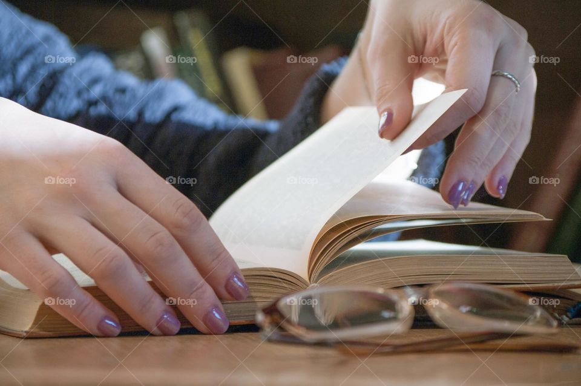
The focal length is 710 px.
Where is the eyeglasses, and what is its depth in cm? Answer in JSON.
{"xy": [399, 316], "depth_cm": 30.8}
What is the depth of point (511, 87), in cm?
45.9
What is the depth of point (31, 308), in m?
0.343
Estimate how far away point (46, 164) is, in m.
0.356
